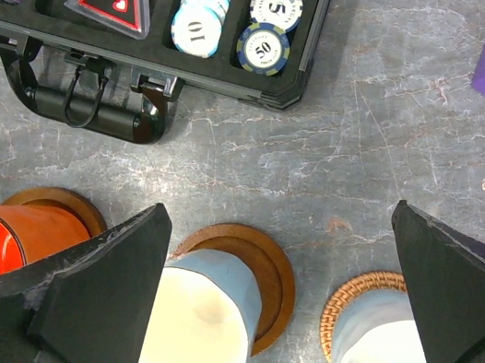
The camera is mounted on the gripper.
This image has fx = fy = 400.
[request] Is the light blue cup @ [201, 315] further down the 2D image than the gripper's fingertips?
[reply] yes
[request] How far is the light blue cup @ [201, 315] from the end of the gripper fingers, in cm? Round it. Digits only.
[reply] 10
